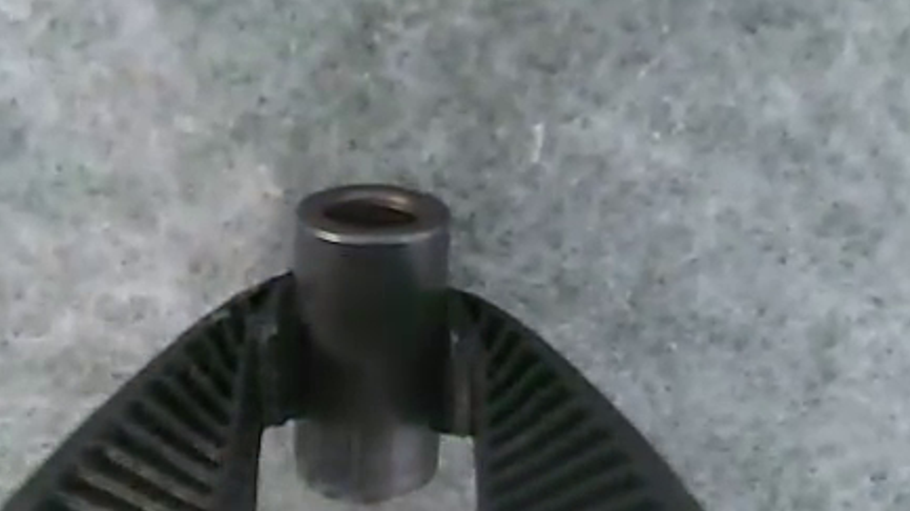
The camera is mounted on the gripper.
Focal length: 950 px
The estimated length of the dark cylindrical metal sleeve at pixel <370, 242> is 3.8 cm.
The dark cylindrical metal sleeve at pixel <370, 242> appears at a camera distance of 10.5 cm.
